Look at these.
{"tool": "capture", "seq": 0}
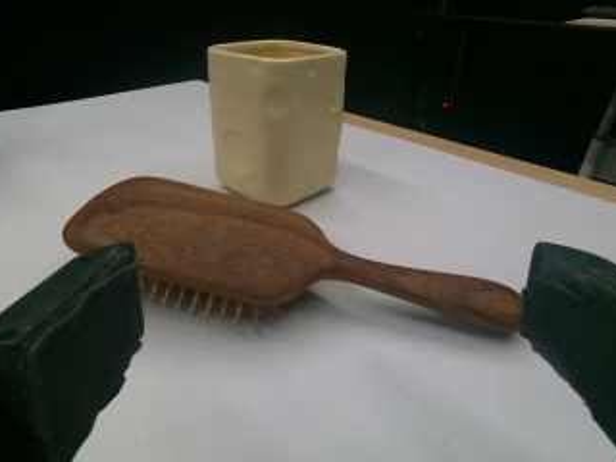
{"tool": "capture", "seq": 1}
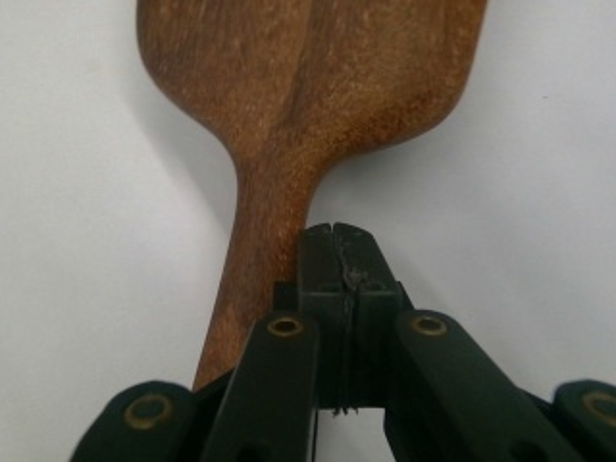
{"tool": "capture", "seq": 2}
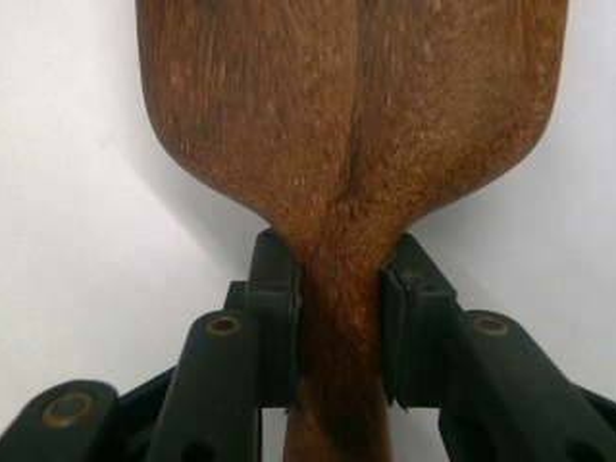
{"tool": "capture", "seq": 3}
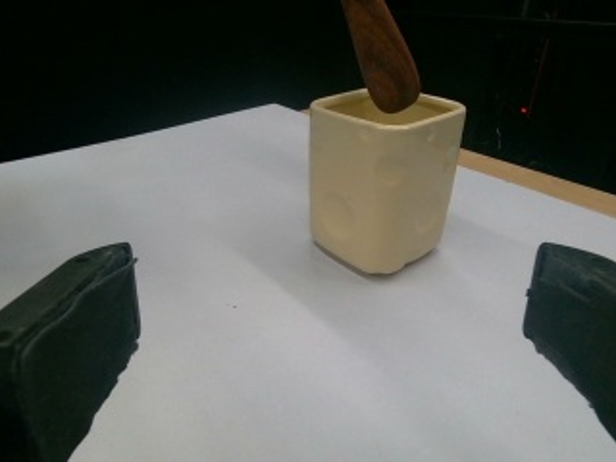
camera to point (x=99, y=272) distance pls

7.5 cm

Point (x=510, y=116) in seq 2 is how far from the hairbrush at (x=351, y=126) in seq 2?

2.6 cm

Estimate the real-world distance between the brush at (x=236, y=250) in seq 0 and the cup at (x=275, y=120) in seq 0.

11.5 cm

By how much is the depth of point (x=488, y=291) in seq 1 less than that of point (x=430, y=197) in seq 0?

23.1 cm

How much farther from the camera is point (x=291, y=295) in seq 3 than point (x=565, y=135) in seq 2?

16.5 cm

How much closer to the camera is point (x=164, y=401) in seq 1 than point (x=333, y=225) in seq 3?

23.7 cm

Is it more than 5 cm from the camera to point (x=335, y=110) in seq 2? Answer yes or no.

yes

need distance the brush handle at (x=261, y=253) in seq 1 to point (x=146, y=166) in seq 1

6.0 cm

